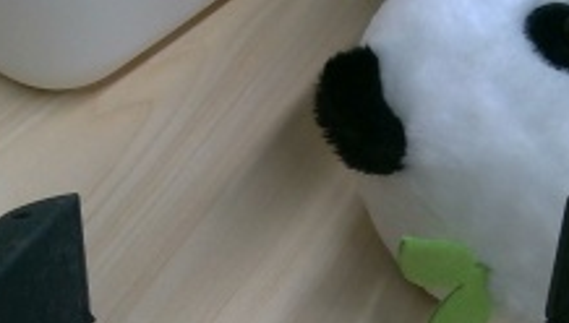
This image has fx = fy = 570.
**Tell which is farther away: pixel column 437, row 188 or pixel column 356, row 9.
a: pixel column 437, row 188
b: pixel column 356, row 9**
b

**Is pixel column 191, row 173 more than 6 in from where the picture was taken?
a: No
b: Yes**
b

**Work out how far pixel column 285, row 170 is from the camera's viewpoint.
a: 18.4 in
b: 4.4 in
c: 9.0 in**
c

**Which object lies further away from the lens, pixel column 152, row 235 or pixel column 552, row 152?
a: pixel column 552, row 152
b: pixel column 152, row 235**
b

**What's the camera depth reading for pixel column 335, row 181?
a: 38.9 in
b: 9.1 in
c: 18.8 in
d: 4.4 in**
b

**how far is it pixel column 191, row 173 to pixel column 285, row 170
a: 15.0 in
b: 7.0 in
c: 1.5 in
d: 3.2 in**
c

